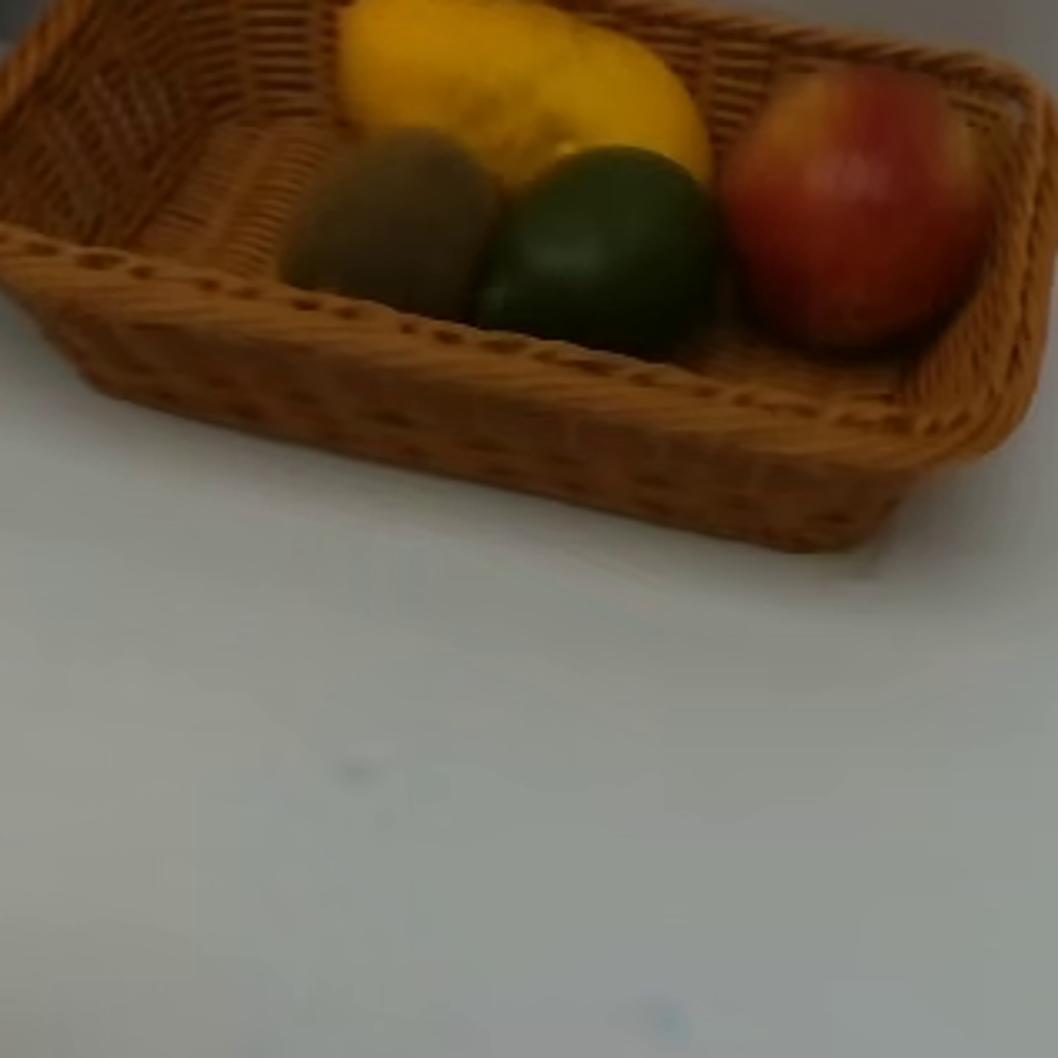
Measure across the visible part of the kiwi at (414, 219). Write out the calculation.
Actual span ≈ 5.1 cm
Edges: (307, 197), (490, 236)
Apparent span = √((490 - 307)² + (236 - 197)²) = 187 px
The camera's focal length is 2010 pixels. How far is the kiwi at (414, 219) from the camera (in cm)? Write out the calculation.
Distance from the camera = focal length × actual span / apparent span = 2010 × 5.1 / 187 = 54.8 cm
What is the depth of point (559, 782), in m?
0.50
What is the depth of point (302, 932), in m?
0.46
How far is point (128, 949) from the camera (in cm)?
45.2
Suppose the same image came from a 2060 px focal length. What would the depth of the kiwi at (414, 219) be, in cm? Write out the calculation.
Distance from the camera = focal length × actual span / apparent span = 2060 × 5.1 / 187 = 56.2 cm
